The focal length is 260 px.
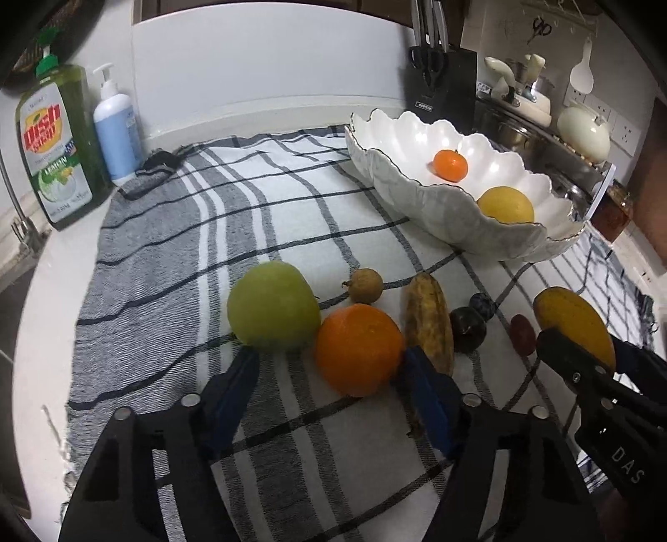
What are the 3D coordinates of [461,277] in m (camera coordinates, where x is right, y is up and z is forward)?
(0.107, 0.005, 0.192)

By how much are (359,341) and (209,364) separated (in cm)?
8.6

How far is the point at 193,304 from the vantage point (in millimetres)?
153

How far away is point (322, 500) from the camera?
3.54 inches

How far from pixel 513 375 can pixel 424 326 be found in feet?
0.288

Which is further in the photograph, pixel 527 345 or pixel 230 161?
pixel 230 161

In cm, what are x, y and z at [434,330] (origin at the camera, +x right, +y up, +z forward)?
(5.4, -2.5, 12.5)

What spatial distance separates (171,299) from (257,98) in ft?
1.199

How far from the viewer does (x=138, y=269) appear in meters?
0.163

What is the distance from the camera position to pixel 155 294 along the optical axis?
152 mm

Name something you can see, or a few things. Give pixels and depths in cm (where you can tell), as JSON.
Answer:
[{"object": "orange", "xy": [359, 348], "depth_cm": 10.4}, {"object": "dark plum", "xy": [467, 329], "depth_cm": 13.9}, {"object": "brown banana", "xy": [429, 322], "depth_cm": 12.9}, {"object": "dish soap bottle", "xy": [58, 146]}, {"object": "red date", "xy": [522, 340], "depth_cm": 14.2}, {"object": "longan", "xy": [367, 286], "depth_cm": 15.6}]

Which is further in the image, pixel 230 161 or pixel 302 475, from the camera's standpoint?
pixel 230 161

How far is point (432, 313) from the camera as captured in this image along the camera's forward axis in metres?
0.132

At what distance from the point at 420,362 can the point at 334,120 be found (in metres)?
0.463

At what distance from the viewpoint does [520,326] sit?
14.9cm

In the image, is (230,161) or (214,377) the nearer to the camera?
(214,377)

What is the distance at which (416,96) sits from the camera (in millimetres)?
401

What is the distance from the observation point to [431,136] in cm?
31.3
